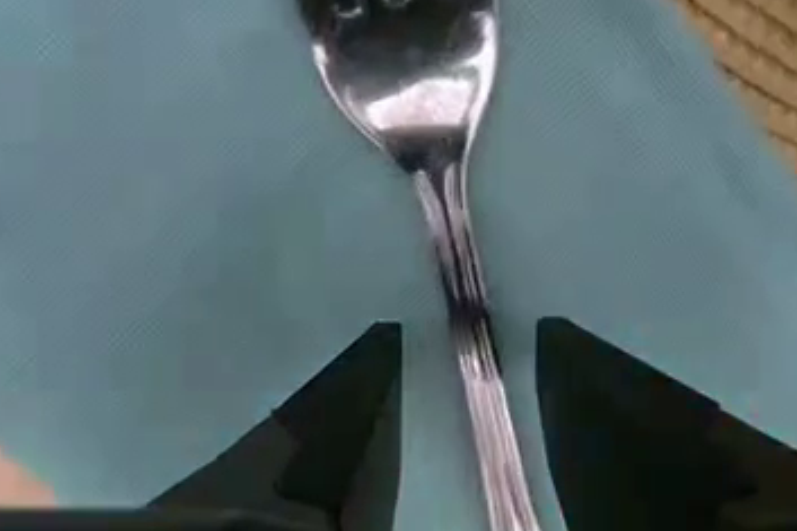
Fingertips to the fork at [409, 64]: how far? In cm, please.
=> Approximately 4.4 cm
